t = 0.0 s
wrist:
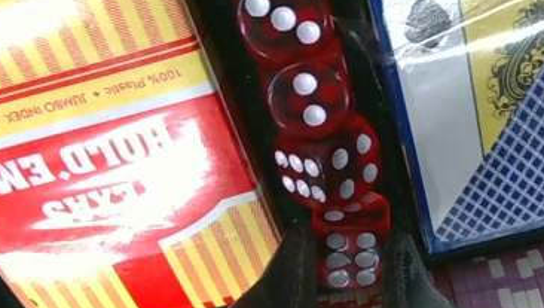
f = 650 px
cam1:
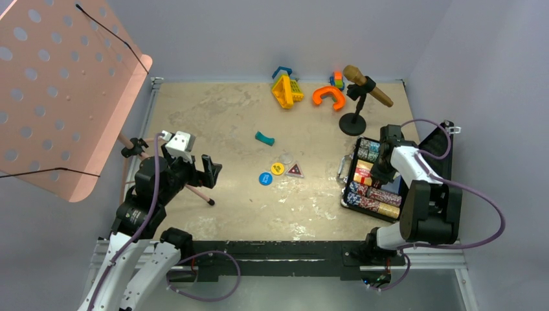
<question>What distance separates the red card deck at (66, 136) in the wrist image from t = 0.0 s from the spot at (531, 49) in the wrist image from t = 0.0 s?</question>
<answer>Best guess: 10 centimeters.</answer>
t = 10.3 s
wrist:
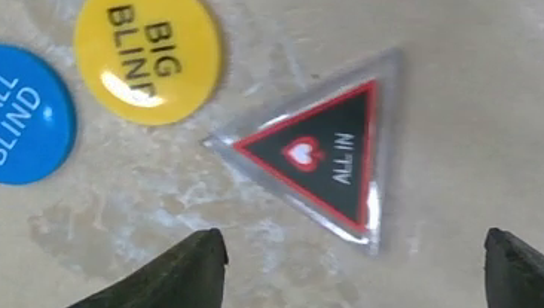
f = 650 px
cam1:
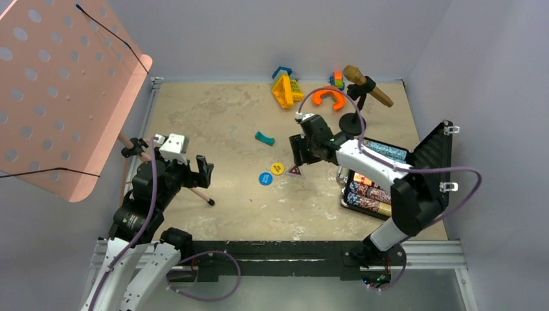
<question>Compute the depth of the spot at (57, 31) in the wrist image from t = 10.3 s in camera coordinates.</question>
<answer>Maybe 23 centimeters.</answer>
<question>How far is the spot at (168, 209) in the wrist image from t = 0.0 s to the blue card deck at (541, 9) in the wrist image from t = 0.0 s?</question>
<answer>The distance is about 9 centimeters.</answer>
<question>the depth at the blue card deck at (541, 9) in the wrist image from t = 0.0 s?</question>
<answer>Maybe 12 centimeters.</answer>
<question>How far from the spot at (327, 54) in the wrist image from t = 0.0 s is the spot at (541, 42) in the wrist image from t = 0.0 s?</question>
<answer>The distance is about 4 centimeters.</answer>
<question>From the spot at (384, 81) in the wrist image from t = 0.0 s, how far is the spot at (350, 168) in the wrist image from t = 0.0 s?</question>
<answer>My estimate is 2 centimeters.</answer>
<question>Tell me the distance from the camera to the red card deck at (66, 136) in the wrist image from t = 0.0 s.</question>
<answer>The camera is 14 centimeters from the red card deck at (66, 136) in the wrist image from t = 0.0 s.</answer>
